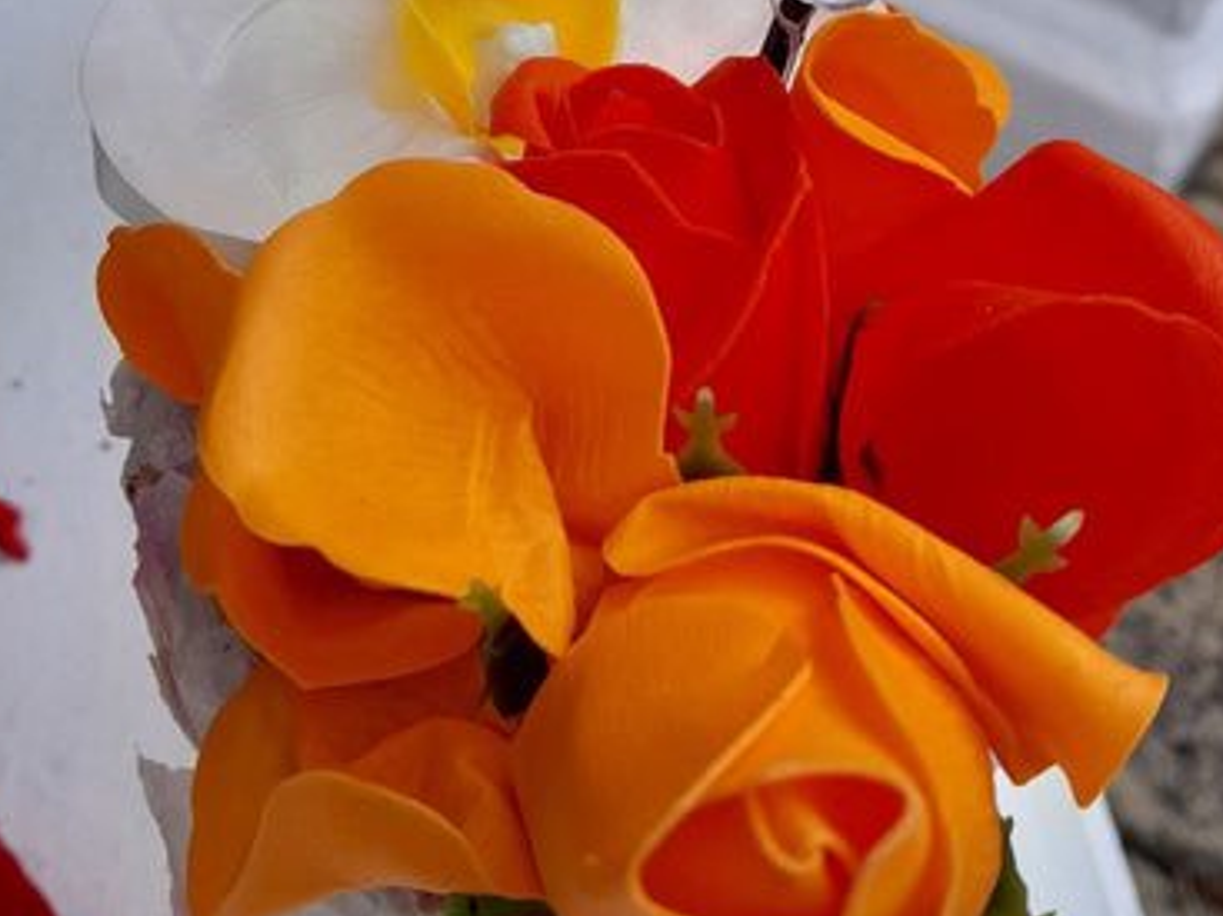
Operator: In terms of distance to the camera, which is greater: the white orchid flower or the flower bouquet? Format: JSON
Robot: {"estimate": "white orchid flower"}
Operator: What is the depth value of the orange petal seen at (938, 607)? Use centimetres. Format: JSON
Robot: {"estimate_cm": 24.6}
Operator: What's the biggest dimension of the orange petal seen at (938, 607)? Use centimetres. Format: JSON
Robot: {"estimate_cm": 4.9}
